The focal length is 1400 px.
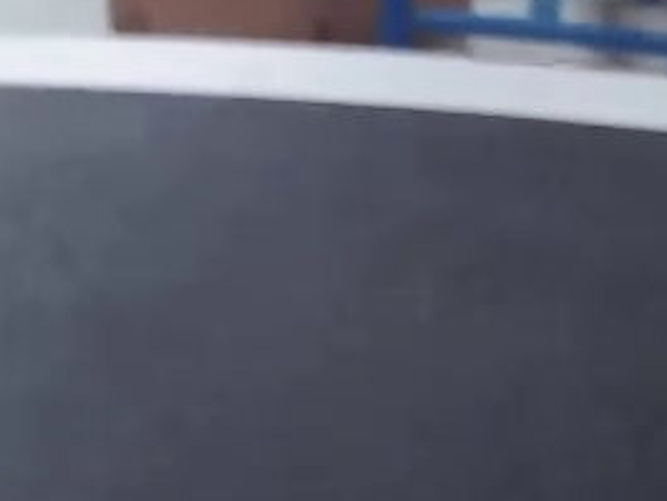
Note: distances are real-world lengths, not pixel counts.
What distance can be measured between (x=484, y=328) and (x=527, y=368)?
4.3 cm

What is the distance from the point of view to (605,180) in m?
0.840

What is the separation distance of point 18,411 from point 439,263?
9.69 inches

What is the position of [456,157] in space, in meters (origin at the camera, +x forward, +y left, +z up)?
(0.870, -0.077, 0.059)

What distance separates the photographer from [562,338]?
2.138 feet

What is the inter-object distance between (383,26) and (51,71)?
94.56 inches

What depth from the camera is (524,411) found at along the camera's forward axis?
1.932 feet

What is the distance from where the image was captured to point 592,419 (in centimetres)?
58.5

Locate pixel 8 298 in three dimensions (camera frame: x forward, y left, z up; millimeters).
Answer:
(674, 162, -22)

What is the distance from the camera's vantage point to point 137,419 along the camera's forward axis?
1.890 feet

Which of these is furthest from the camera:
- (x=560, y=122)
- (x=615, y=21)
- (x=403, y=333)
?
(x=615, y=21)

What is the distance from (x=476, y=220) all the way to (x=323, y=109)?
0.681 feet

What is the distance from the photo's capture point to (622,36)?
3.253m

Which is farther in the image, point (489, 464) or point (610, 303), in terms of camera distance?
point (610, 303)

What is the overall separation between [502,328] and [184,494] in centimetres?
20.0

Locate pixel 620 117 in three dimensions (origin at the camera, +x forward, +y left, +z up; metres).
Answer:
(0.963, -0.201, 0.096)

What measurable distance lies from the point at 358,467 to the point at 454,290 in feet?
0.546

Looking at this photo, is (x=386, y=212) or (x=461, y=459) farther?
(x=386, y=212)

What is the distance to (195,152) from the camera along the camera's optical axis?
86.5cm

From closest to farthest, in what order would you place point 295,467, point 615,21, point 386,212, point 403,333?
1. point 295,467
2. point 403,333
3. point 386,212
4. point 615,21

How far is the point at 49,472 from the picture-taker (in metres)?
0.537

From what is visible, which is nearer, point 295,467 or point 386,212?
point 295,467

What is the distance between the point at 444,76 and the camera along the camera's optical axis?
3.360 feet
